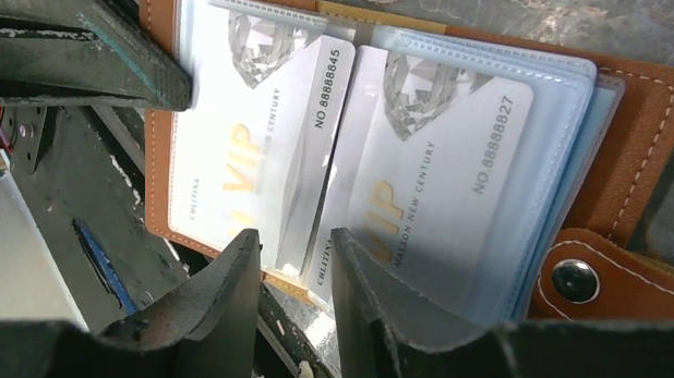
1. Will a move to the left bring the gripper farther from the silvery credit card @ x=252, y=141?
no
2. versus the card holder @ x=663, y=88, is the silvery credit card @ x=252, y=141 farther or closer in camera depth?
farther
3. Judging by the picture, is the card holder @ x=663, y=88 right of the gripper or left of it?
right
